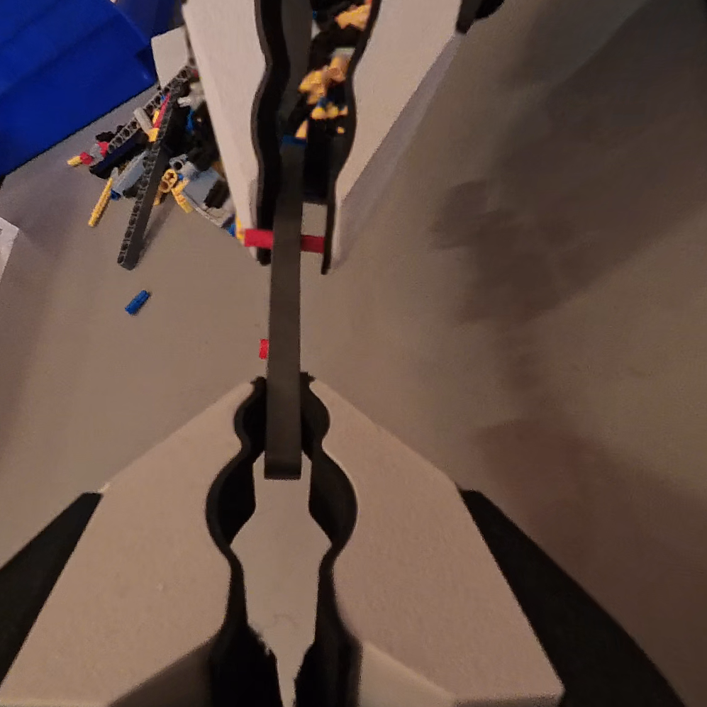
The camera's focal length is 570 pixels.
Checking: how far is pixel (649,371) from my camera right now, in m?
0.187 metres
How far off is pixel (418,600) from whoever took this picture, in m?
0.073 metres
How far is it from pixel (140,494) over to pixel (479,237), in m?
0.188 metres
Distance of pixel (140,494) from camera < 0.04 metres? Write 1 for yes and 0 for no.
0
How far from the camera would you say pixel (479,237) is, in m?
0.243 metres
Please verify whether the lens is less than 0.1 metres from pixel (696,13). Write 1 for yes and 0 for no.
0
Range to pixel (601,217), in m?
0.224 metres
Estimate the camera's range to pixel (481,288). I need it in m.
0.230 metres
